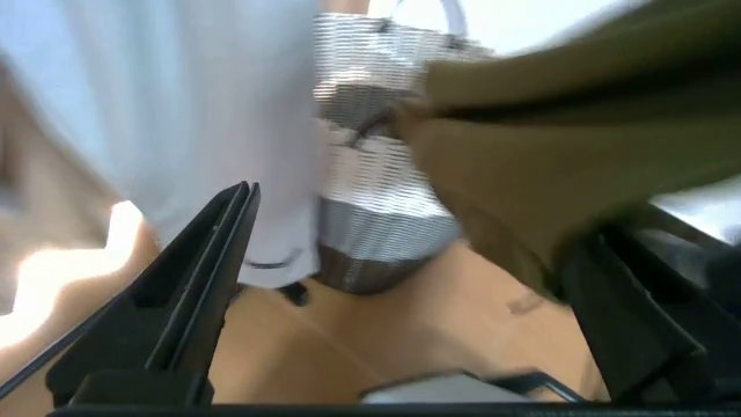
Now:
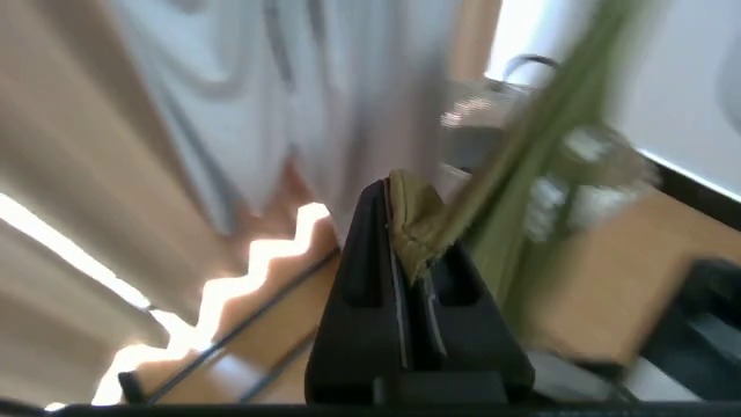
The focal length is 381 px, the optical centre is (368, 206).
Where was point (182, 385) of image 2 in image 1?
out of view
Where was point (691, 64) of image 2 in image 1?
[565, 31]
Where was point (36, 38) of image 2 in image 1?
out of view
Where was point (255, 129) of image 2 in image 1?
out of view
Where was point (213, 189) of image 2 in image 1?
out of view
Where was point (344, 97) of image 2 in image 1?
out of view
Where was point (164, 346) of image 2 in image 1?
out of view
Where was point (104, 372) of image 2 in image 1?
out of view
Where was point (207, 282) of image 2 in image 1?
out of view
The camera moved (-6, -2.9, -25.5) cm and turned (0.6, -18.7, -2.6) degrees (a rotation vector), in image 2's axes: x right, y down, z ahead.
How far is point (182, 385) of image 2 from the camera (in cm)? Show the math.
Same point in image 1: out of view, so can't triangulate
Estimated depth ≈ 97.1 cm
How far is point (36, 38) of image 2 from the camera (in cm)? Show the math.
Same point in image 1: out of view, so can't triangulate
Estimated depth ≈ 49.2 cm
